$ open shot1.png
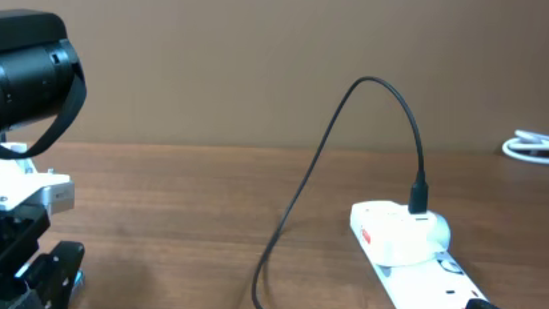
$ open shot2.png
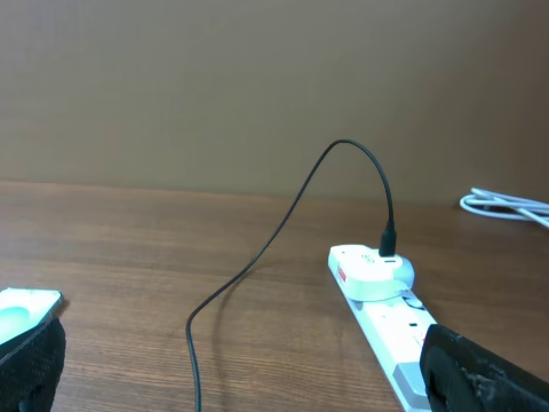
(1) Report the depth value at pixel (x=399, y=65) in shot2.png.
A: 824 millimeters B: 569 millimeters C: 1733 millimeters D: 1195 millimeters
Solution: B: 569 millimeters
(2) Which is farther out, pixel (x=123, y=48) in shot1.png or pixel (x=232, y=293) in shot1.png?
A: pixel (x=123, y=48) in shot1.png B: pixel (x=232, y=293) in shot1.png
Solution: A: pixel (x=123, y=48) in shot1.png
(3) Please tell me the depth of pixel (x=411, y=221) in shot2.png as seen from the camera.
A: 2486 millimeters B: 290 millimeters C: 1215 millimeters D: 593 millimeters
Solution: D: 593 millimeters
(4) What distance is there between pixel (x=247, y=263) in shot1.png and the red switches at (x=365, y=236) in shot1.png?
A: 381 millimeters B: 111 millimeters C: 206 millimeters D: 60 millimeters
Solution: B: 111 millimeters
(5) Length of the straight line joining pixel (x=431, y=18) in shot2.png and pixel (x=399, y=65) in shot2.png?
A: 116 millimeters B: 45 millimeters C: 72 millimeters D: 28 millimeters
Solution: C: 72 millimeters
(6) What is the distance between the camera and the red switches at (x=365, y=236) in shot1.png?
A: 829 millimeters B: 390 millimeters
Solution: B: 390 millimeters
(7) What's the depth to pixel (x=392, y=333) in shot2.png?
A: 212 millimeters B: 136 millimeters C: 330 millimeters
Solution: C: 330 millimeters
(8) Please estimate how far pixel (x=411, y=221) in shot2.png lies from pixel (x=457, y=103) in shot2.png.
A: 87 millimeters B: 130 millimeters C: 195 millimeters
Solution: C: 195 millimeters
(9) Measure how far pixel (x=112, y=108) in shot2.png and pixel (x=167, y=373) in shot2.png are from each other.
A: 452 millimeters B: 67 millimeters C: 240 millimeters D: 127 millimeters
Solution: A: 452 millimeters
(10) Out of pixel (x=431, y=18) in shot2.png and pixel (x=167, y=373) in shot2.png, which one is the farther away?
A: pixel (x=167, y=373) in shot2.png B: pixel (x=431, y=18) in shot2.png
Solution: B: pixel (x=431, y=18) in shot2.png
